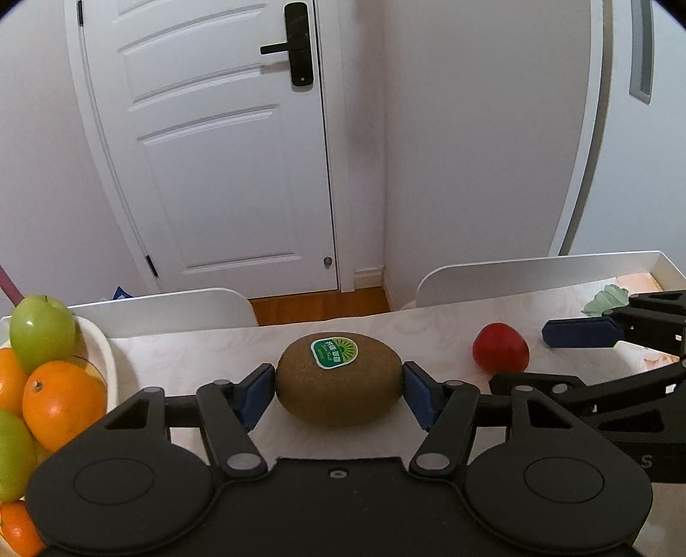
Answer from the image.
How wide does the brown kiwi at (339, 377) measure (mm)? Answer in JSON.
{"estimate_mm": 56}
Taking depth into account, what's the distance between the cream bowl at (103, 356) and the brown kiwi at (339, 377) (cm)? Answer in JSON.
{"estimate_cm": 13.9}
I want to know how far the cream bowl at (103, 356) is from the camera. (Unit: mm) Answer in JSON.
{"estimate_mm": 147}
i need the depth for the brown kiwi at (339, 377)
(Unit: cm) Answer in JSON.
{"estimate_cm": 12.7}
